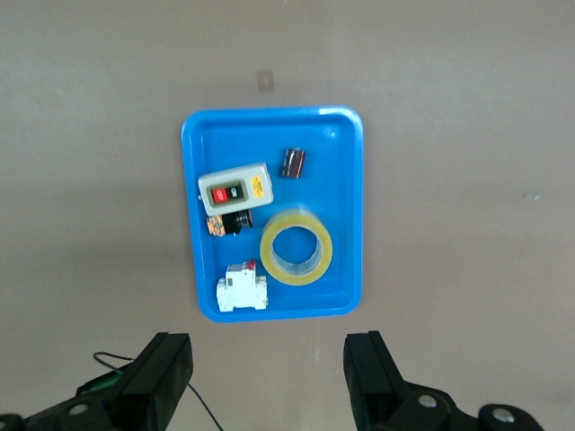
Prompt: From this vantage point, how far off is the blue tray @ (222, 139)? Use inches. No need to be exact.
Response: 21 in.

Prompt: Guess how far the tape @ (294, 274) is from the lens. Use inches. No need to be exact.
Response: 21 in.

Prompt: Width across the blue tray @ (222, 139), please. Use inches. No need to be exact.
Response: 10 in.

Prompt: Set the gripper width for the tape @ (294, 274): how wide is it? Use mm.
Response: 107 mm.

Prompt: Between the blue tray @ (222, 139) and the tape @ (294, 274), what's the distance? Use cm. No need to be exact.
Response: 23 cm.

